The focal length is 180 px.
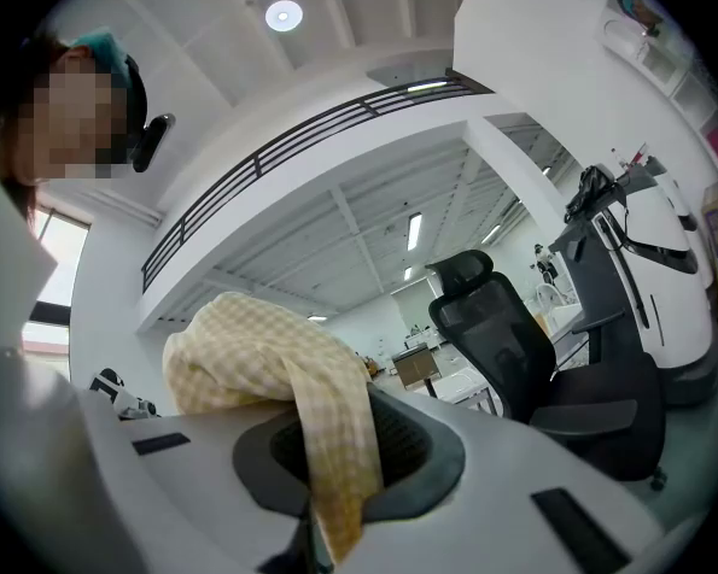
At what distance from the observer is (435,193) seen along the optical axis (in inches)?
104.82

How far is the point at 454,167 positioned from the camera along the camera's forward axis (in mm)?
2194

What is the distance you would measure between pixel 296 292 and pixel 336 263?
1192 mm

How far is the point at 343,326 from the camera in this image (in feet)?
19.074

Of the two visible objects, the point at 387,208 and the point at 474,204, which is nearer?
the point at 387,208

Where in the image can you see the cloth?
[284, 361]

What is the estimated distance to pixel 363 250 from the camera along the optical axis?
3.170 meters

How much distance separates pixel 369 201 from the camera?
232.3 centimetres

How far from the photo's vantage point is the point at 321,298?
489.2 centimetres

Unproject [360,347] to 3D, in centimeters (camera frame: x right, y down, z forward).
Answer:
(4.1, 191.4, 553.6)

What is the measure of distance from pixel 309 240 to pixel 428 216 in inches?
88.36

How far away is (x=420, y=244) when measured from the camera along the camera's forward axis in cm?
425.8

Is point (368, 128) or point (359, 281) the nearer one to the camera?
point (368, 128)

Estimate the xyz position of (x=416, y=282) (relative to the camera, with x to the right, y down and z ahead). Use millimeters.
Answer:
(1823, -139, 5604)

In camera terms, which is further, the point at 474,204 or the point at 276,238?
the point at 474,204

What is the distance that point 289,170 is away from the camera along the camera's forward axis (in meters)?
1.471

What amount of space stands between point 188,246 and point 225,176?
111.1 cm

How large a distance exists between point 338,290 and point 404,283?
2.170 meters
